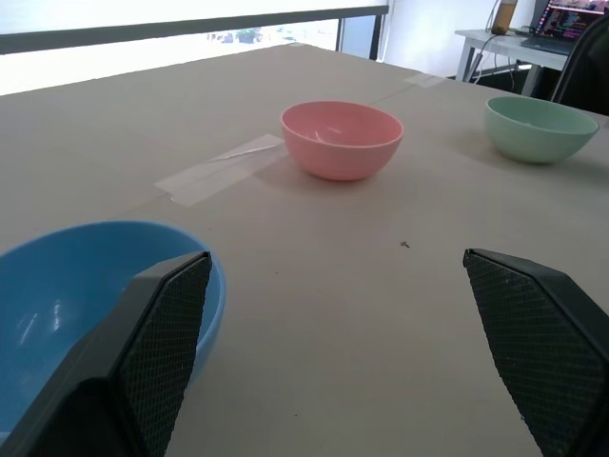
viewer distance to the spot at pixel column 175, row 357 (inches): 3
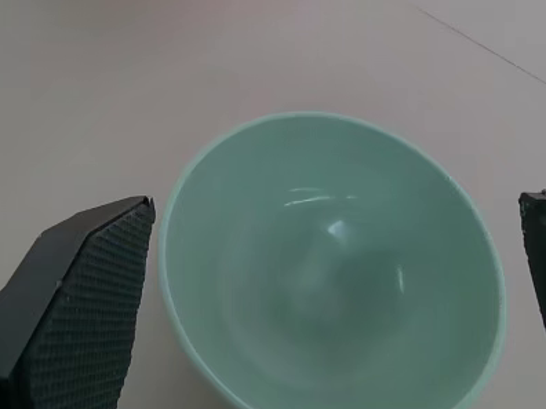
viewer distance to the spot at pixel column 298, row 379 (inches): 8
